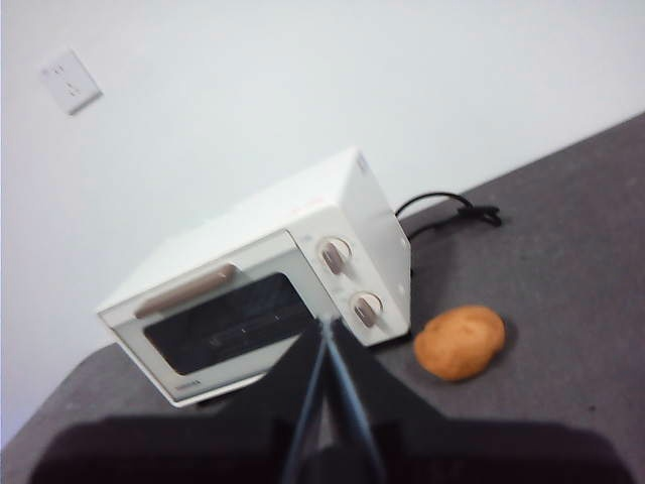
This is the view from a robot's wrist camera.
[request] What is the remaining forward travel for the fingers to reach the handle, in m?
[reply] Roughly 0.334 m.
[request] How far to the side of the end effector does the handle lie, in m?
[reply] Left by 0.127 m.
